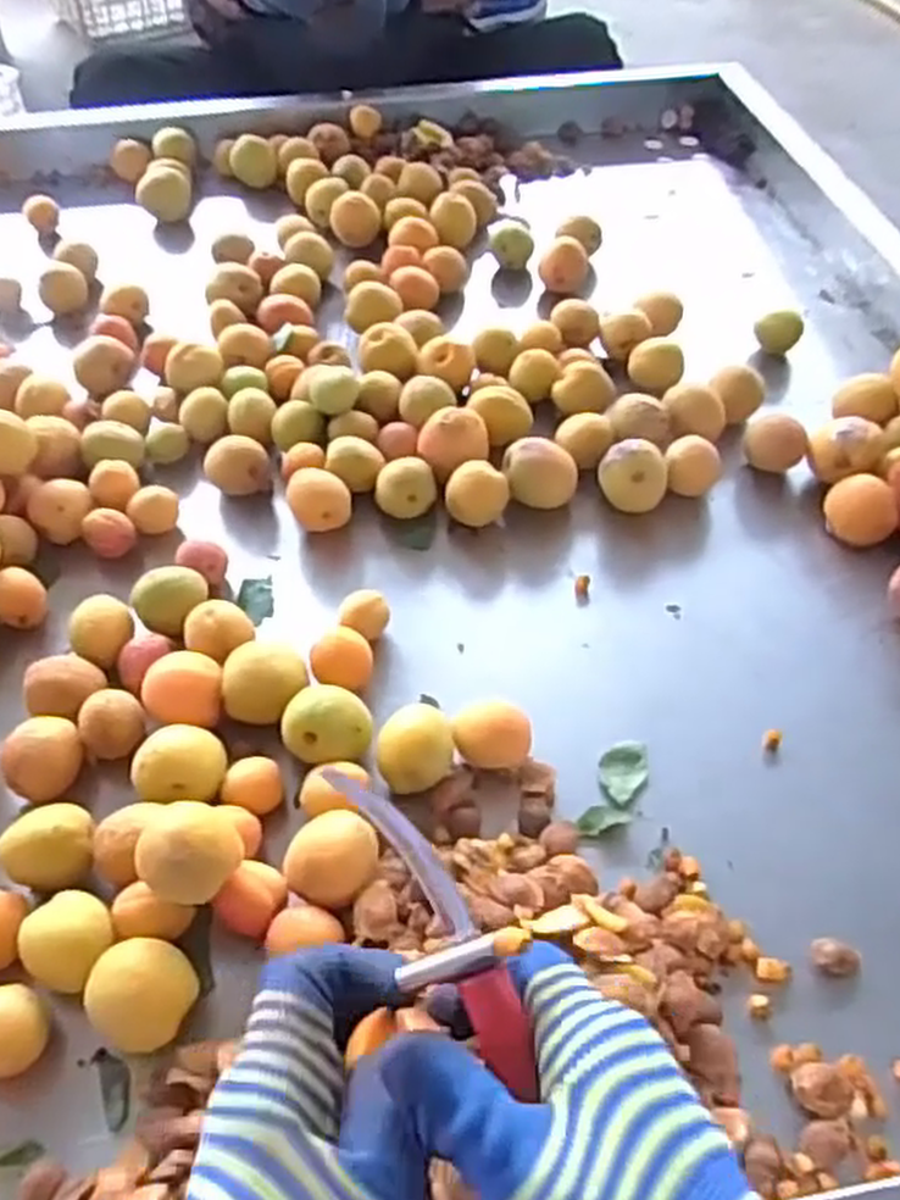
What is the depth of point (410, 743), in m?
0.49
